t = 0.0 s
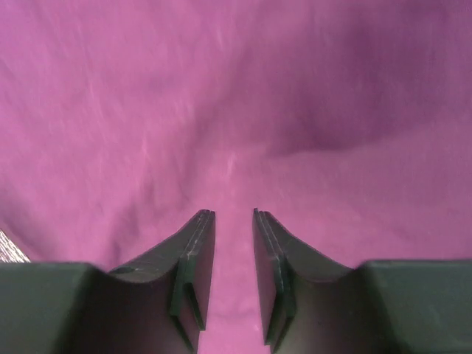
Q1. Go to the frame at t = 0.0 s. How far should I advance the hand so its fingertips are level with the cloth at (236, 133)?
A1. 4.5 centimeters

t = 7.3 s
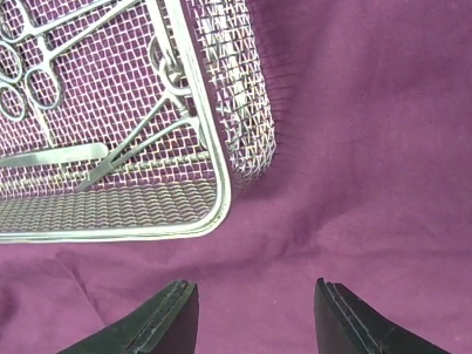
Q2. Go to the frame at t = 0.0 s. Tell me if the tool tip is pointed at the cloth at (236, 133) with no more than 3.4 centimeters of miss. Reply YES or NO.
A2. YES

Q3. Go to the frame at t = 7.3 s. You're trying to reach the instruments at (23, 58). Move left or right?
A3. left

